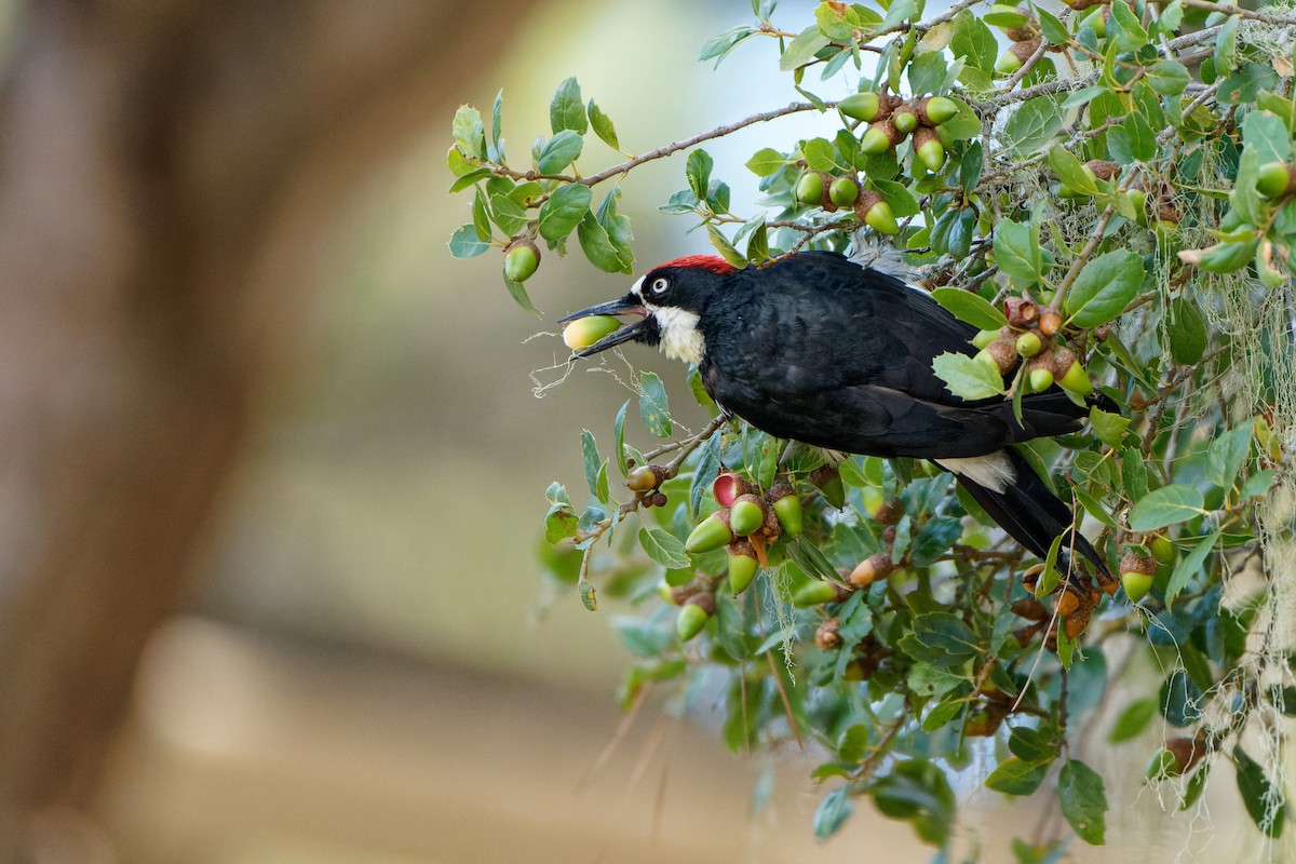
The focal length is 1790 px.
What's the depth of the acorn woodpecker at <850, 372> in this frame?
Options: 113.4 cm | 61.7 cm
61.7 cm
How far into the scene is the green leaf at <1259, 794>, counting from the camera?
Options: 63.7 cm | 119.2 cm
63.7 cm
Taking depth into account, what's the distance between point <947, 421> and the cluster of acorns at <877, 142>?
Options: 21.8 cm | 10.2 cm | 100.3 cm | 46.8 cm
10.2 cm
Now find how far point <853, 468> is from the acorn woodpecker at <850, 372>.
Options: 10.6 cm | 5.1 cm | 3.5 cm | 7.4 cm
3.5 cm
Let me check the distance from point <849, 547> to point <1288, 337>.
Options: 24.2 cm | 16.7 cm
16.7 cm
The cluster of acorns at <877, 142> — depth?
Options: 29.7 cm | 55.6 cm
55.6 cm
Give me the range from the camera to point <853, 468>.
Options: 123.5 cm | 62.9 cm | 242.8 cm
62.9 cm
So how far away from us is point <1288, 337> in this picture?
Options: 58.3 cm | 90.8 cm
58.3 cm
